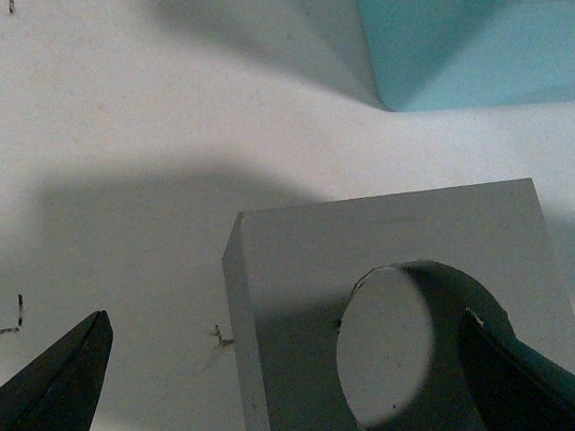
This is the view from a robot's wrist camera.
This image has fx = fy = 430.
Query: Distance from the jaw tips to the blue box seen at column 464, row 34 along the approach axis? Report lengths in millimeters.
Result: 85 mm
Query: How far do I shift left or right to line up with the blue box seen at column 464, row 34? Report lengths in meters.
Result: Right by 0.071 m
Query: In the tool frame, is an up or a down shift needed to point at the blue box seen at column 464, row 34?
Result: Up
